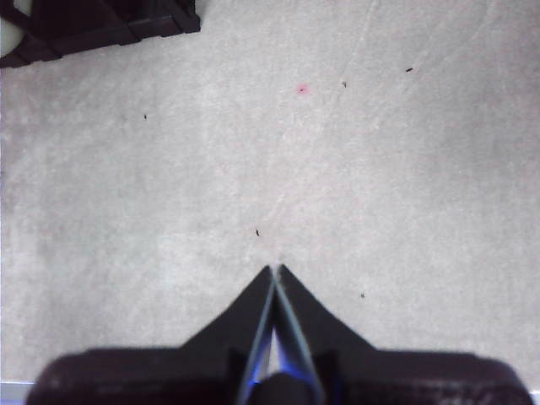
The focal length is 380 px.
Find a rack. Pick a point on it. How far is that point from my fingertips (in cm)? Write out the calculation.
Where the fingertips would meet: at (276, 274), depth: about 13.4 cm
Rack: at (102, 20), depth: about 38.5 cm
Forward = object depth - fingertip depth = 38.5 - 13.4 = 25.1 cm
Right of the fingertips: about -17.5 cm
Down from the fingertips: about -20.8 cm
Total distance = sqrt(forward^2 + right^2 + down^2) = sqrt(25.1^2 + (-17.5)^2 + (-20.8)^2) = 37.0 cm
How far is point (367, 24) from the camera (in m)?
0.324
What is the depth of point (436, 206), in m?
0.296
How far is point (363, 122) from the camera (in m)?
0.317
